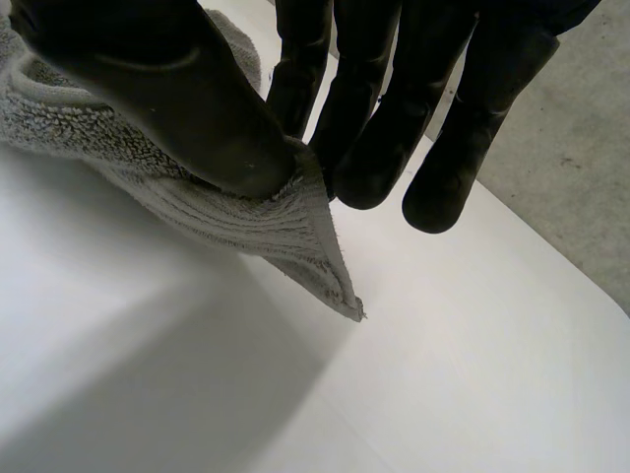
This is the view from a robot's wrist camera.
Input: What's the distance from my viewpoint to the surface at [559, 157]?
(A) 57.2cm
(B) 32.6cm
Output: A
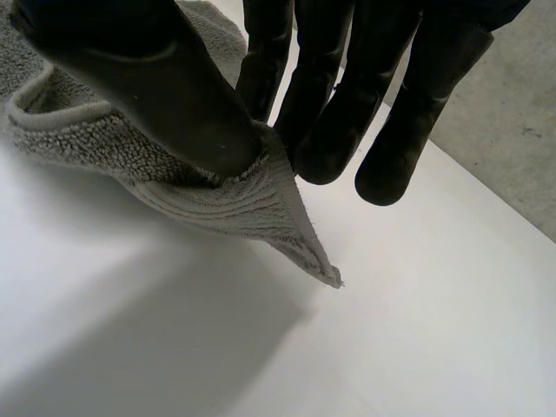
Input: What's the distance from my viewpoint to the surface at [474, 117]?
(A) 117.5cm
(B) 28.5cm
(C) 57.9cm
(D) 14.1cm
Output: C
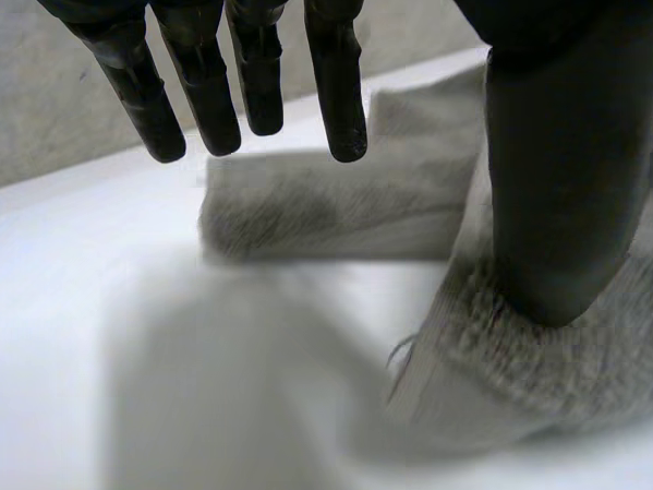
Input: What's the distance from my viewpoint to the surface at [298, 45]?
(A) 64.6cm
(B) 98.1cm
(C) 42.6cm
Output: A
